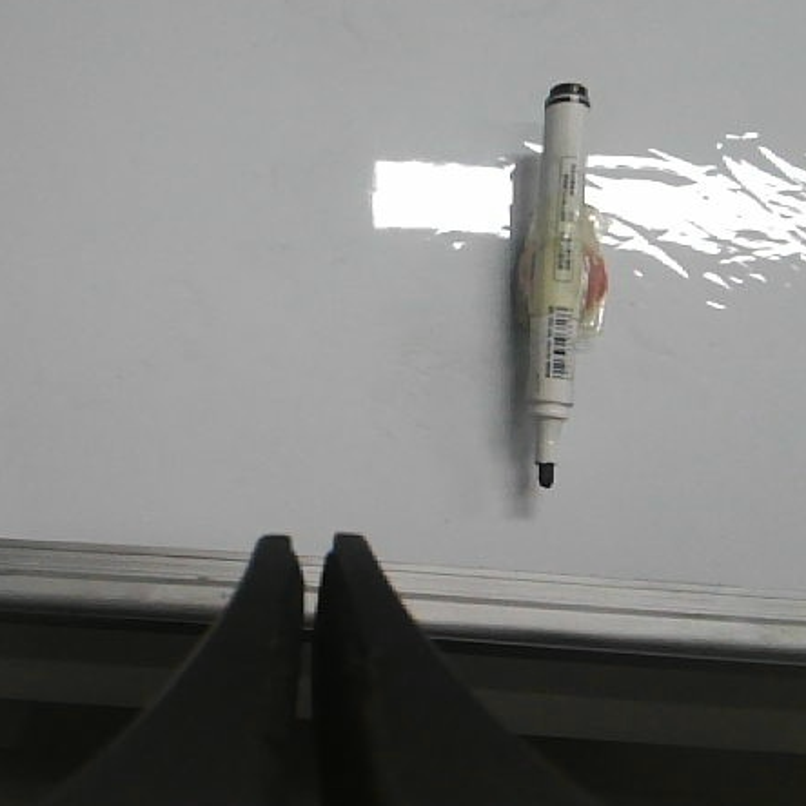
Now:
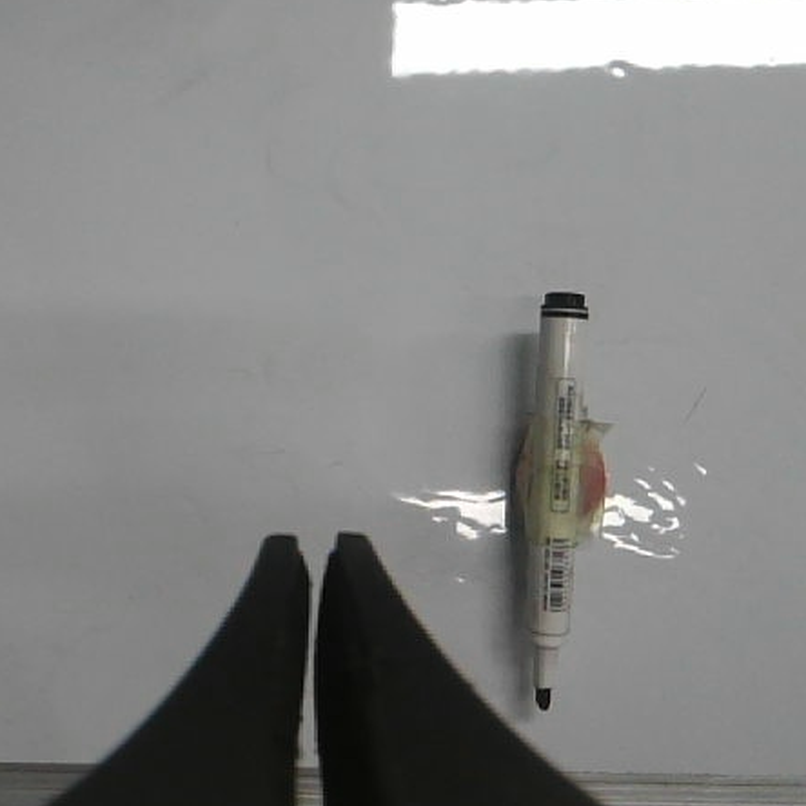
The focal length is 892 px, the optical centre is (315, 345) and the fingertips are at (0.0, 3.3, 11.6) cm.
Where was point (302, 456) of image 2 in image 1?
[304, 249]
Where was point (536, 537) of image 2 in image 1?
[539, 309]
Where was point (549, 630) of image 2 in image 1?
[552, 398]
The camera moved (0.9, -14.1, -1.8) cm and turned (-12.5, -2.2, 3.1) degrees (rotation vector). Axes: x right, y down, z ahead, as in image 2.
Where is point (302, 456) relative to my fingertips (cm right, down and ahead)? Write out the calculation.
Match in image 1: (304, 249)
Lens distortion: small
With the camera's turn undone = (304, 249) rotated by (12.5, 2.2, -3.1) degrees = (328, 44)
Disparity in y = 44 - 456 = -412 px
Pixels from centre = 44 - 345 = -301 px
Depth = (focal length * move down - pixels from centre * move ahead) / disparity = (892 * (-14.1) - (-301) * (-1.8)) / (-412) = (-12577.2 - 541.8) / (-412) = -13119 / (-412) = 31.8 cm
Right of the camera = (x - centre x) * depth / focal length = (302 - 315) * 31.8 / 892 = -0.5 cm
Down from the camera = (y - centre y) * depth / focal length = (456 - 345) * 31.8 / 892 = 4.0 cm
From the fingertips = (right, down, depth) - fingertips = (-0.5, 4.0, 31.8) - (0.0, 3.3, 11.6) = (-0.5, 0.7, 20.2) cm
Between the fingers? no
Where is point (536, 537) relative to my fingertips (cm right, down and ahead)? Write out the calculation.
Match in image 1: (539, 309)
Lens distortion: small
With the camera's turn undone = (539, 309) rotated by (12.5, 2.2, -3.1) degrees = (577, 94)
Disparity in y = 94 - 537 = -443 px
Pixels from centre = 94 - 345 = -251 px
Depth = (focal length * move down - pixels from centre * move ahead) / disparity = (892 * (-14.1) - (-251) * (-1.8)) / (-443) = (-12577.2 - 451.8) / (-443) = -13029 / (-443) = 29.4 cm
Right of the camera = (x - centre x) * depth / focal length = (536 - 315) * 29.4 / 892 = 7.3 cm
Down from the camera = (y - centre y) * depth / focal length = (537 - 345) * 29.4 / 892 = 6.3 cm
From the fingertips = (right, down, depth) - fingertips = (7.3, 6.3, 29.4) - (0.0, 3.3, 11.6) = (7.3, 3.0, 17.8) cm
Between the fingers? no
